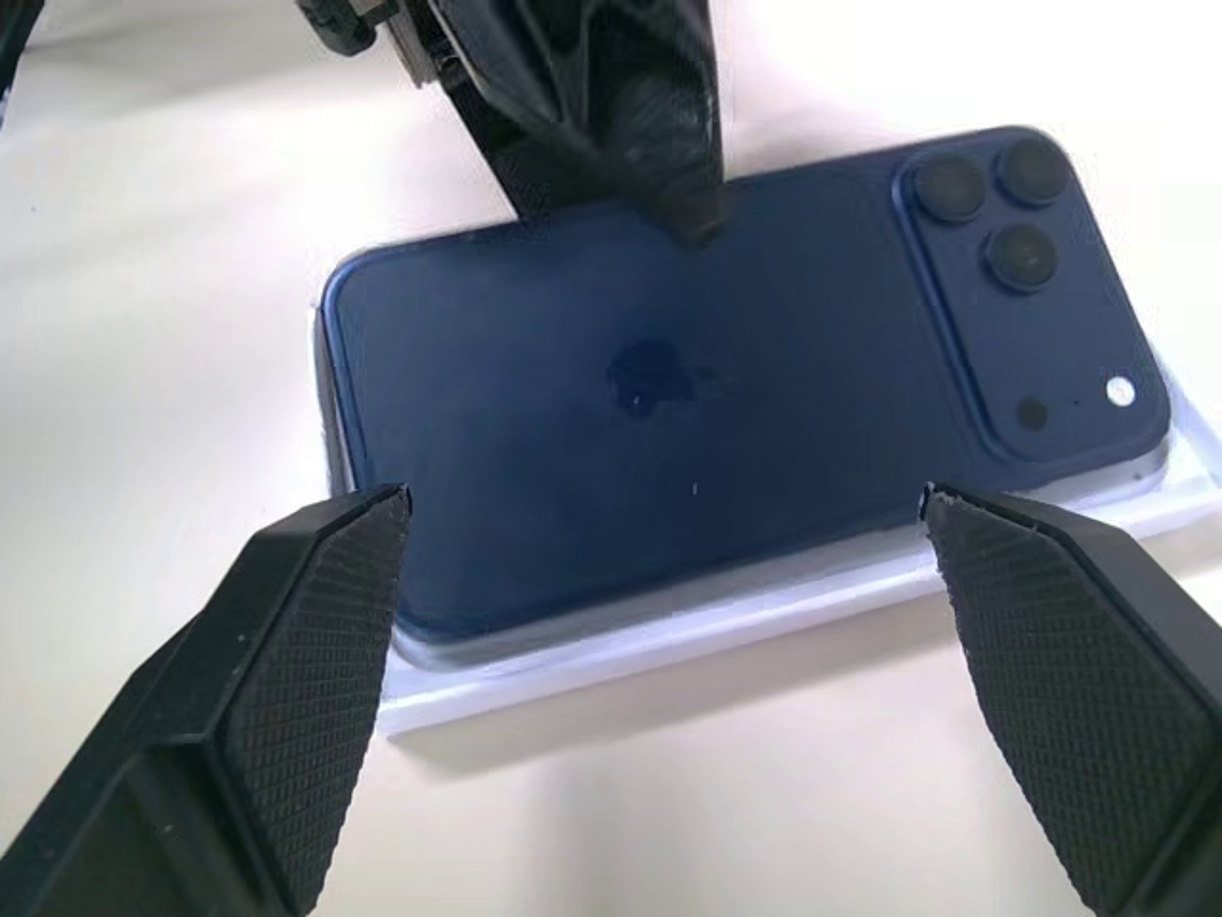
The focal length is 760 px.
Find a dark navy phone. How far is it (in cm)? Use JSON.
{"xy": [613, 411], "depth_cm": 14.3}
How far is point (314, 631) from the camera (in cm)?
7.0
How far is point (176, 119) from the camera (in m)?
0.22
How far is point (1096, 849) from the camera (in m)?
0.07
